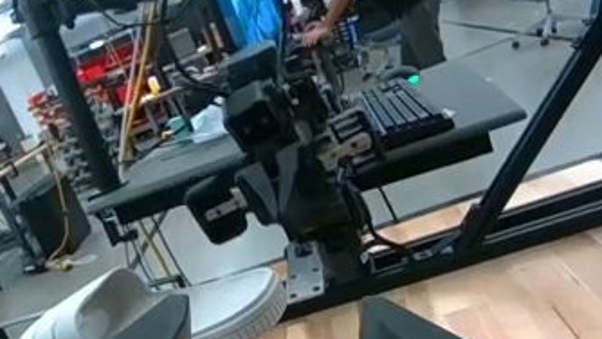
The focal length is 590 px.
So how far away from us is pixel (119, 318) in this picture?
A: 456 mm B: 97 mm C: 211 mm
A
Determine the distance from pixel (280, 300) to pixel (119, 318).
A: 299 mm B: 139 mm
B
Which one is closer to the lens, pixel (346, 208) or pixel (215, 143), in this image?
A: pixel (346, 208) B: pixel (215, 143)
A
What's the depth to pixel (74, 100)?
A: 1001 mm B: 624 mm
A
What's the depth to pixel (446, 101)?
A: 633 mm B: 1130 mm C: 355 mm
B
